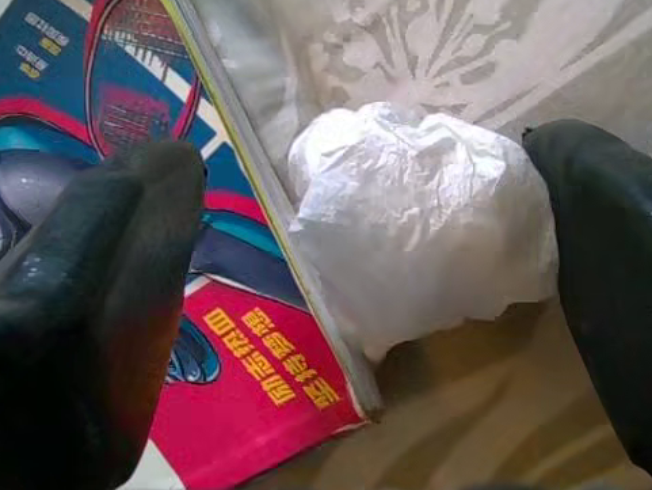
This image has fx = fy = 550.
**In three-dimensional space, how far apart are the crumpled tissue at (419, 221) and the comic book at (248, 270)?
Options: 4.7 cm | 9.0 cm | 17.2 cm**
4.7 cm

**distance camera the crumpled tissue at (419, 221)
Options: 15.4 cm | 4.6 cm | 8.4 cm**
8.4 cm

**Distance, the spot at (199, 90) to the spot at (26, 19)?
Options: 8.9 cm | 5.8 cm**
5.8 cm

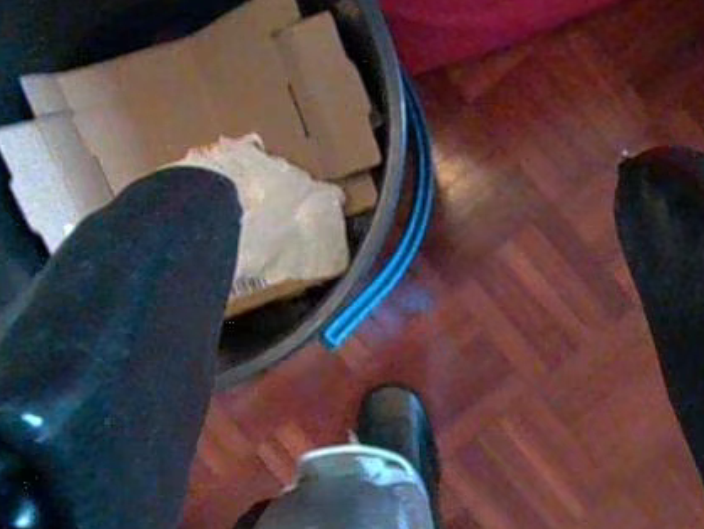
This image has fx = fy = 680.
**In three-dimensional space, how far apart are the spot at (435, 209) and the spot at (196, 310)?
Options: 35.3 cm | 56.5 cm**
56.5 cm

**distance camera the spot at (196, 310)
Options: 12.3 cm | 8.0 cm**
8.0 cm

**Distance, the spot at (226, 251) to the bin at (140, 128)?
Options: 159.3 cm | 46.7 cm | 25.3 cm | 86.3 cm**
46.7 cm

